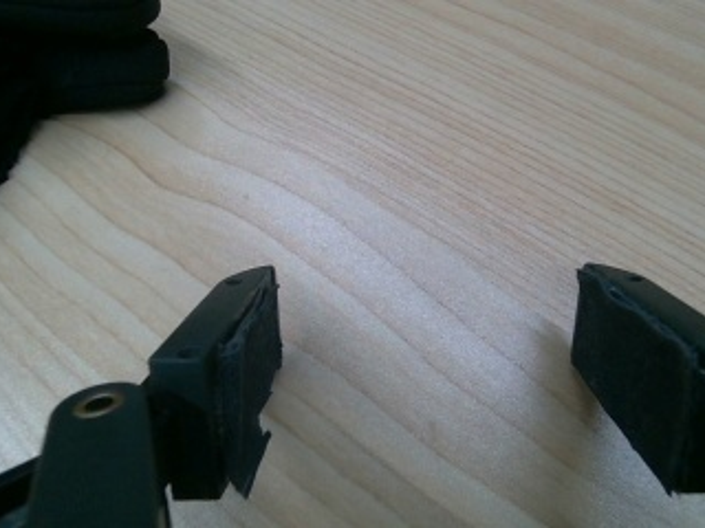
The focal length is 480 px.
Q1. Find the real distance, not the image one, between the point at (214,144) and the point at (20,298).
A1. 6.2 cm

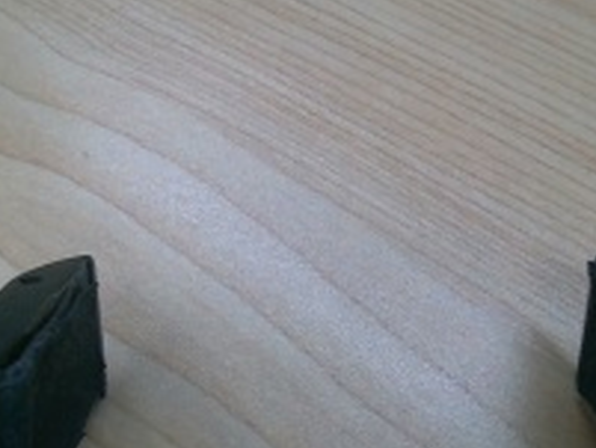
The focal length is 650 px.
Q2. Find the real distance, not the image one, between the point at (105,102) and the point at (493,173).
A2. 7.9 cm

